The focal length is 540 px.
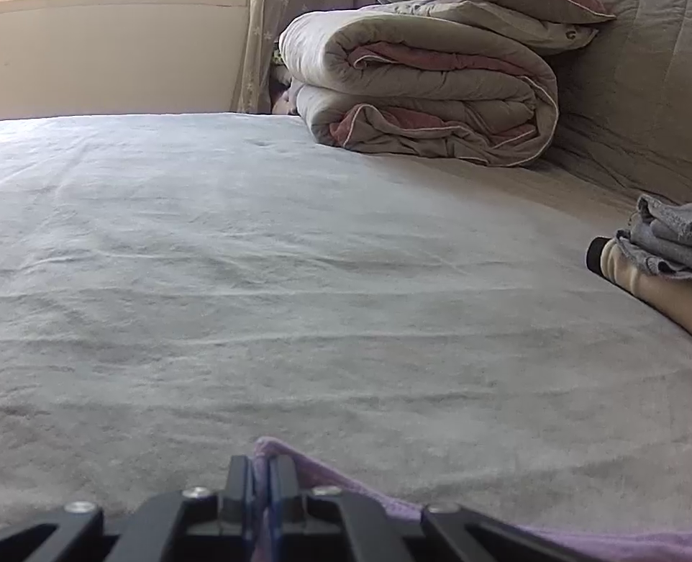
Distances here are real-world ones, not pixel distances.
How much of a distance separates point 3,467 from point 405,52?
3.099ft

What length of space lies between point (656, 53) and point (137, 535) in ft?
3.834

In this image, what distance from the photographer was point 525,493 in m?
0.196

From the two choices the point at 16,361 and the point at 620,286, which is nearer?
the point at 16,361

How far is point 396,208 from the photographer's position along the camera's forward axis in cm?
58.3

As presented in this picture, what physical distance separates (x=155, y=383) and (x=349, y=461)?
3.74 inches

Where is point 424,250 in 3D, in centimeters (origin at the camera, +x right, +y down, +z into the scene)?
(6.7, -2.7, 46.1)

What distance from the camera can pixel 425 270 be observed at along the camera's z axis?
42.0 centimetres

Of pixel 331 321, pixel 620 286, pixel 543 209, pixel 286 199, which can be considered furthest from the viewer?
pixel 543 209

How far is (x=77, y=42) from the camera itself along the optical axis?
198.0 centimetres

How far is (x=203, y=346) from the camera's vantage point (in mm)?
265

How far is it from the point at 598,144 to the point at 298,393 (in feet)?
3.306

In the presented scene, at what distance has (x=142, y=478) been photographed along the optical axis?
173 millimetres

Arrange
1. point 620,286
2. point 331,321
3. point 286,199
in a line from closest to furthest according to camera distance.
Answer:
1. point 331,321
2. point 620,286
3. point 286,199

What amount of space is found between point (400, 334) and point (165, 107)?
2.223m

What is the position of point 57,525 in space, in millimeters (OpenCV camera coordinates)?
(-48, 41, 75)

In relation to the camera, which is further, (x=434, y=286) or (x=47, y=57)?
(x=47, y=57)

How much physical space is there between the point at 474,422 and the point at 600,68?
3.514 ft

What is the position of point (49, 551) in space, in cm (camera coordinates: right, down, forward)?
(-4.4, 4.1, 6.5)

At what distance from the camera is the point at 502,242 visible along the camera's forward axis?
0.516 meters

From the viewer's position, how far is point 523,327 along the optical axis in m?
0.346

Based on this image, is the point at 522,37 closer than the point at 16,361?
No

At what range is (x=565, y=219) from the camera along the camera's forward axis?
659 mm
